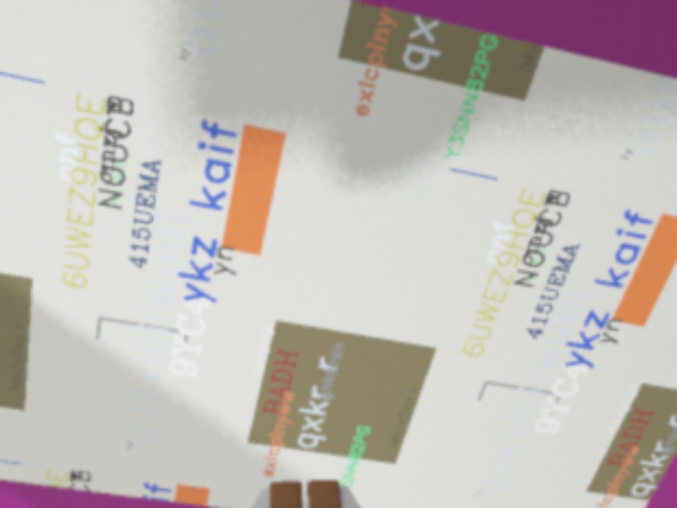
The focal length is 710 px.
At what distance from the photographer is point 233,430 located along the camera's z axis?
28.7cm

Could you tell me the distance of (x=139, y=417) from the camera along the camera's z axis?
0.919 ft

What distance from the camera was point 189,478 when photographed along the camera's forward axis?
29.4 centimetres

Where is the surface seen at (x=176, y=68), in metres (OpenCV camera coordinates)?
(-0.053, -0.059, 0.234)

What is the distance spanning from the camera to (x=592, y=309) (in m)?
0.28

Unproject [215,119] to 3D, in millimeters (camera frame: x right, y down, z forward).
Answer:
(-41, -44, 241)

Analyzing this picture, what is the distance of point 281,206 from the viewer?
0.25m

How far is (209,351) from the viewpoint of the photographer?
272 millimetres

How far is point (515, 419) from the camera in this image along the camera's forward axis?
301 millimetres

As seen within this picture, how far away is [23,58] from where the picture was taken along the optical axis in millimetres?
227

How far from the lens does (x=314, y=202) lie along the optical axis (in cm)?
25.5

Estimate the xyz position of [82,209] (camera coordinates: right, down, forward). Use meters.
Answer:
(-0.090, -0.015, 0.246)
